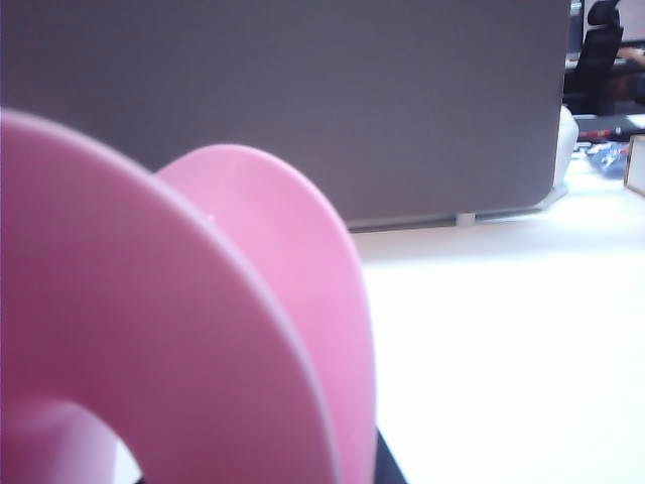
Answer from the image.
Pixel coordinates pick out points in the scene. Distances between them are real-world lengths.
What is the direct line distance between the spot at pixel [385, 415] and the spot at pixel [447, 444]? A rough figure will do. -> Around 4 cm.
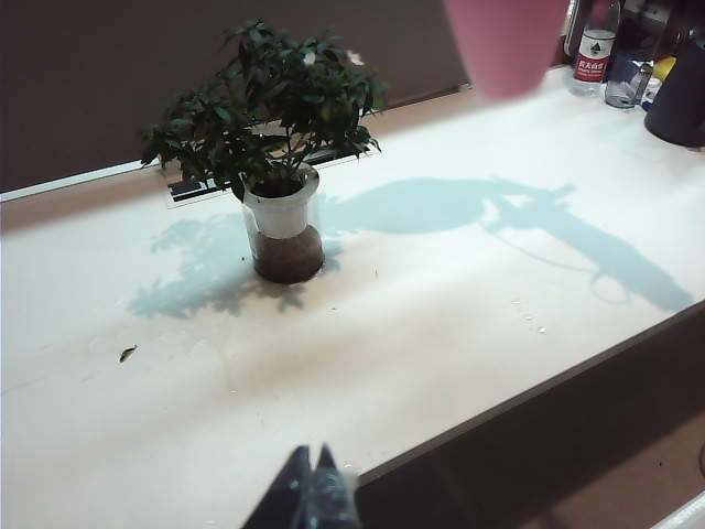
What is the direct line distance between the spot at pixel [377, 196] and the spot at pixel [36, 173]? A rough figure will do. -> Around 58 cm.
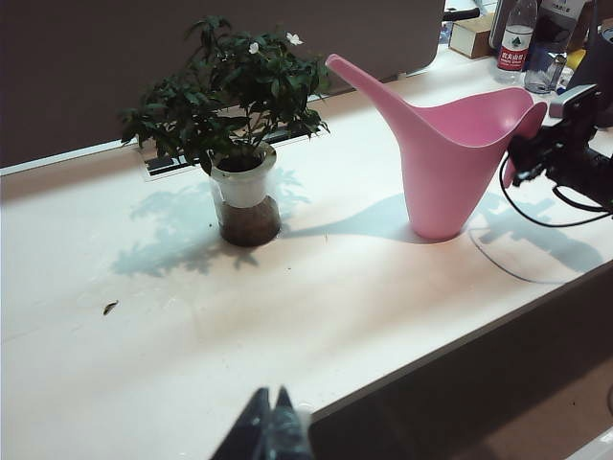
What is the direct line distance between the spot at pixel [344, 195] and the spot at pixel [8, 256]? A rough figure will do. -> Around 56 cm.
